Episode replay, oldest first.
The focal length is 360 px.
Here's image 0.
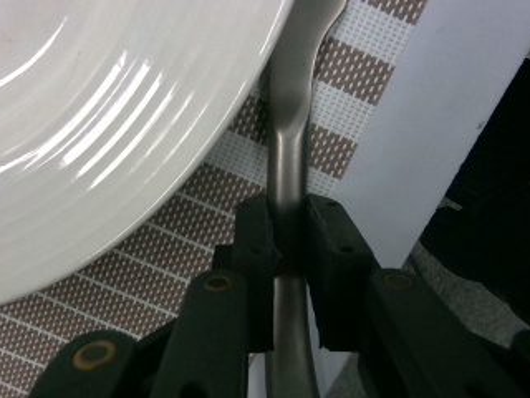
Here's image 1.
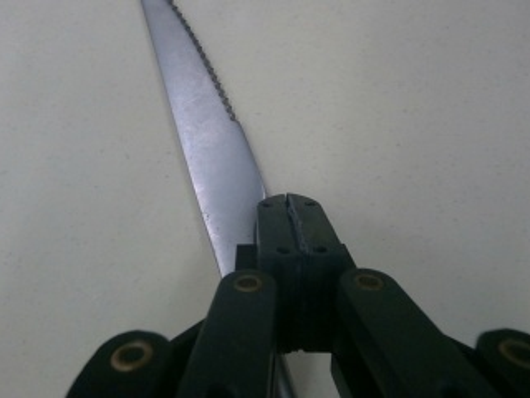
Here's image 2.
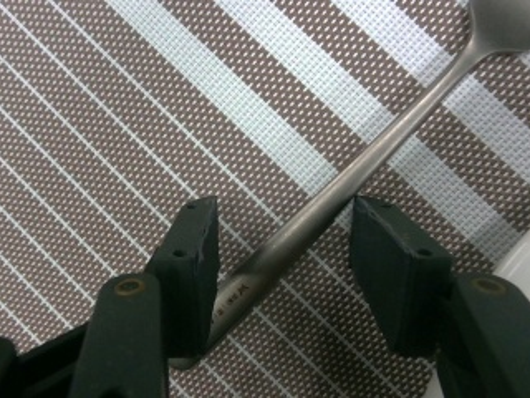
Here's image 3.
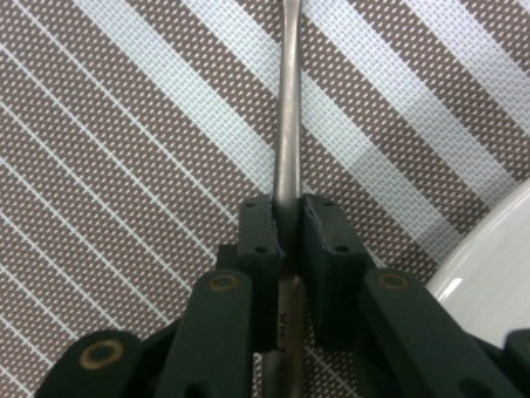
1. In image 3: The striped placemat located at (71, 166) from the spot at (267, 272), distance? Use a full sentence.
Measured in 3D, the distance from the striped placemat located at (71, 166) to the spot at (267, 272) is 8.0 cm.
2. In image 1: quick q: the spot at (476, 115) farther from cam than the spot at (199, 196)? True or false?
true
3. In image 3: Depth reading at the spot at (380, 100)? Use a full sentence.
From the lens, the spot at (380, 100) is about 11.2 cm away.
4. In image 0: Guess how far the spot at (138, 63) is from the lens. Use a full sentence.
The spot at (138, 63) is at a depth of 8.3 cm.
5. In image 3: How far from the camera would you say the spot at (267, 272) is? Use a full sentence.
The z-distance from the camera to the spot at (267, 272) is 7.1 cm.
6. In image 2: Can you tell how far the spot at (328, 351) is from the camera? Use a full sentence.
The camera's distance to the spot at (328, 351) comes out to 11.8 cm.
